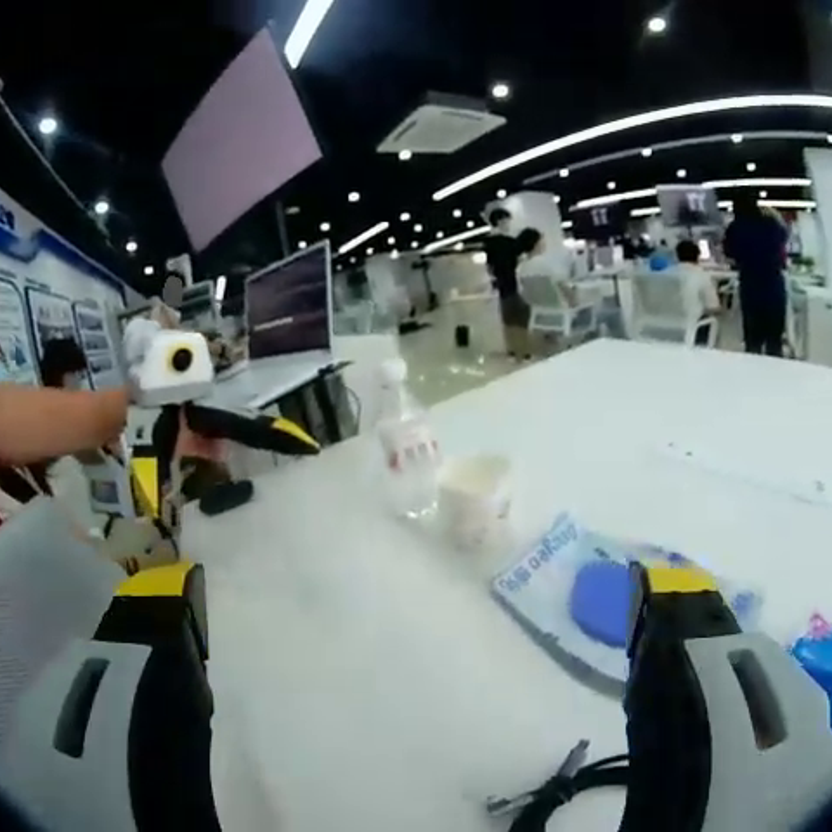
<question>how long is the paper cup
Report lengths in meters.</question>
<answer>0.090 meters</answer>
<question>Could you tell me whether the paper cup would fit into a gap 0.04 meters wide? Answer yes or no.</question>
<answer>No</answer>
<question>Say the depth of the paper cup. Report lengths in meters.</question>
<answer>0.309 meters</answer>
